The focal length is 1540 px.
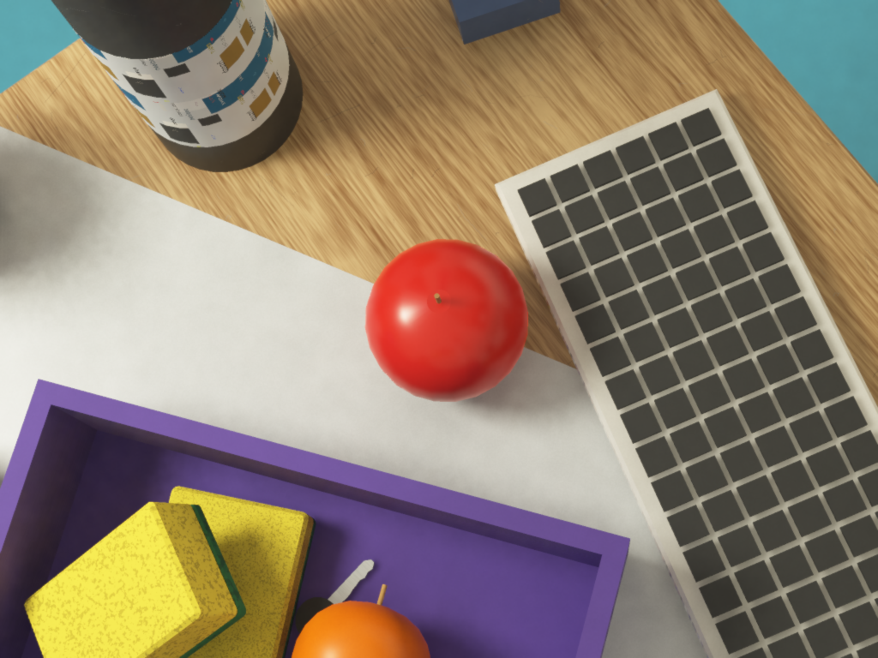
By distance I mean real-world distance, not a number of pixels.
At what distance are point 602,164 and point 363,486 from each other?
0.22 meters

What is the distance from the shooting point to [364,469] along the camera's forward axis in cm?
73.6

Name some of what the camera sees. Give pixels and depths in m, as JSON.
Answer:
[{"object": "sponge", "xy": [140, 591], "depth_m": 0.725}]

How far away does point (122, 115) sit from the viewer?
0.88 m

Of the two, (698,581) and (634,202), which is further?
(634,202)

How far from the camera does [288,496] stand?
2.657ft

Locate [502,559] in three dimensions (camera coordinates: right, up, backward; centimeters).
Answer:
(3.2, -11.8, -79.0)

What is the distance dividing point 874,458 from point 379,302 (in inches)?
10.17

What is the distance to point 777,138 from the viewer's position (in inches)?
32.80

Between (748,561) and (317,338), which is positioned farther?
(317,338)

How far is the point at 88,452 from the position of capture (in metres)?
0.82

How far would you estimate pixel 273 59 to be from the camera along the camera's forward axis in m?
0.80

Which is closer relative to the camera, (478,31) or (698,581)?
(698,581)

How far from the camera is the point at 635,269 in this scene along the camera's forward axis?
2.642 feet

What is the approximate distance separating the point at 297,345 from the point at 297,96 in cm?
14.0

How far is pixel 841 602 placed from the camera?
75.4cm

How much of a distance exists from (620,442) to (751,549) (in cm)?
8.4

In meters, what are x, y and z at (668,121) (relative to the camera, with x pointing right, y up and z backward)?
(0.123, 0.111, -0.826)
